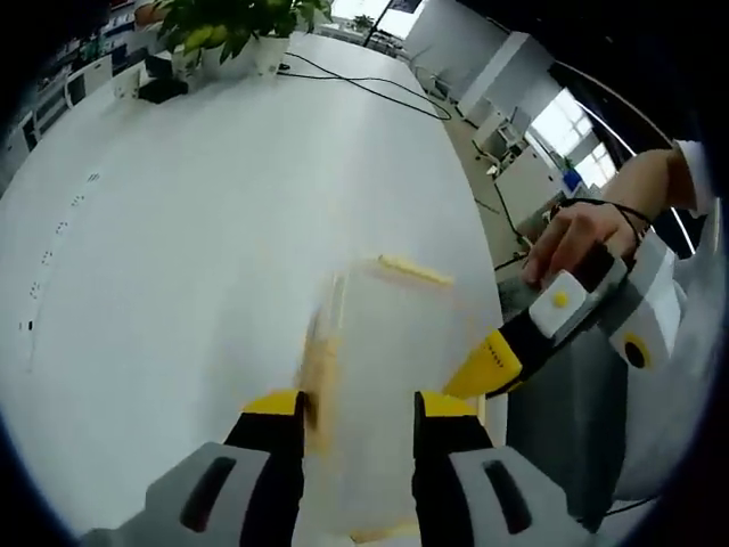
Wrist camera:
Looking at the spot at 201,148 and the white worktop @ 205,228, the one further back is the spot at 201,148.
Comparing the spot at 354,270 with the spot at 426,261, the object at greater depth is the spot at 426,261.
The camera is separated from the spot at 416,345 by 22.0 cm.
In the real scene, the white worktop @ 205,228 and the spot at 283,369 are separated by 14.6 cm, point to point.
The camera's distance to the spot at 283,369 comes out to 16.8 cm.
